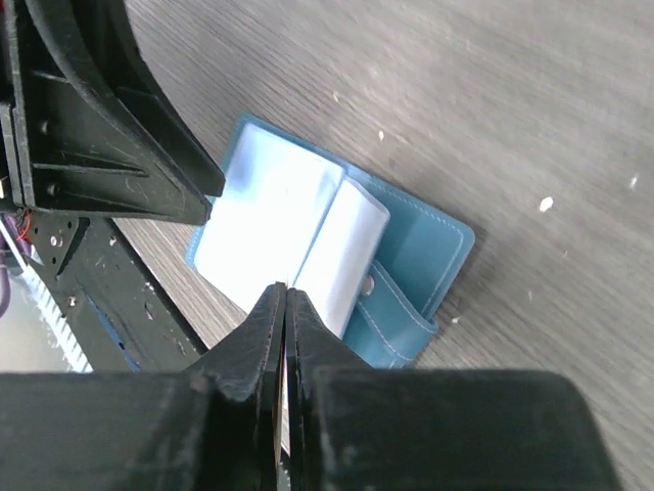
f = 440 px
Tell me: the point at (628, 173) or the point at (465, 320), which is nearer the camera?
point at (628, 173)
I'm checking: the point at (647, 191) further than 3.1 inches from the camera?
yes
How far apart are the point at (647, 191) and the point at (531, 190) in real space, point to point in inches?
1.5
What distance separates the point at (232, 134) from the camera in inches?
10.5
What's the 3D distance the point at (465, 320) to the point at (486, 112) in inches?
3.6
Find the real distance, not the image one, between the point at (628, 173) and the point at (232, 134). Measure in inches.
7.8
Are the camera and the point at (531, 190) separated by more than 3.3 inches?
yes
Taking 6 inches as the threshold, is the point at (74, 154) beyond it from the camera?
yes
